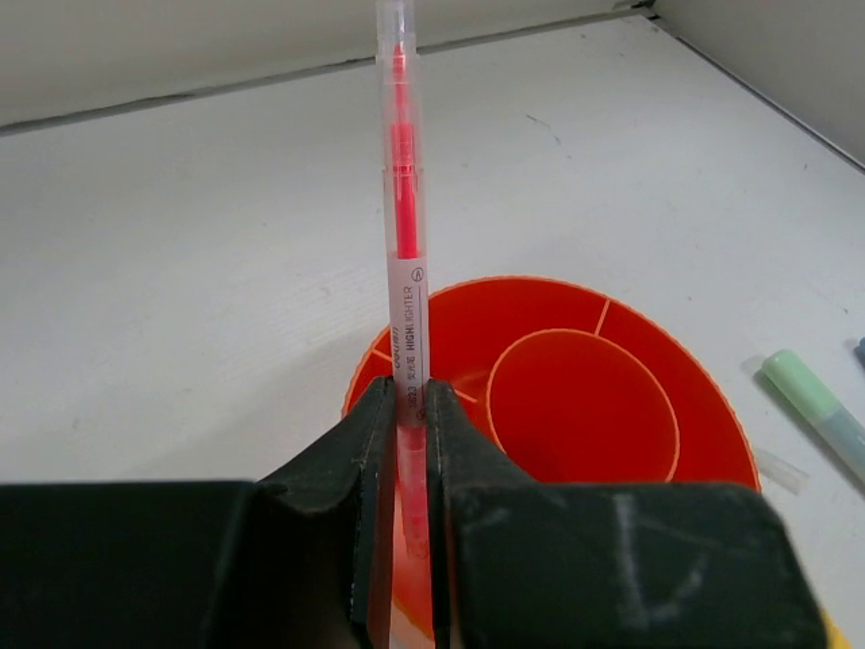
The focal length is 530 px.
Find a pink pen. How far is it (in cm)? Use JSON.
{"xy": [398, 47], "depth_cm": 10.7}
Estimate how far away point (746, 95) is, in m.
0.547
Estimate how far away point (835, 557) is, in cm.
27.4
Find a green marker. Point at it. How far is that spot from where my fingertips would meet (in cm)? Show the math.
Where the fingertips would meet: pixel (415, 389), depth ≈ 14.9 cm
Green marker: pixel (785, 368), depth ≈ 32.0 cm
Forward = object depth − fingertip depth = 32.0 − 14.9 = 17.1 cm
Right of the fingertips ≈ 22.0 cm
Down from the fingertips ≈ 0.6 cm
Distance = √(forward² + right² + down²) = √(17.1² + 22.0² + 0.6²) = 27.9 cm
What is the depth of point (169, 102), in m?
0.395
